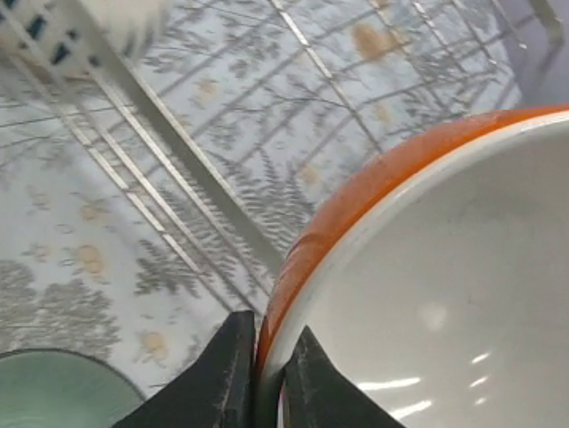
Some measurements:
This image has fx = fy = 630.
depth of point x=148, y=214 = 36.6 cm
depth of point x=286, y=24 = 49.5 cm
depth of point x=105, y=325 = 32.8 cm
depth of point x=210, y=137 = 41.2 cm
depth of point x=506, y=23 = 73.9 cm
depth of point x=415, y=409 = 17.1 cm
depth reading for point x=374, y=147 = 51.7 cm
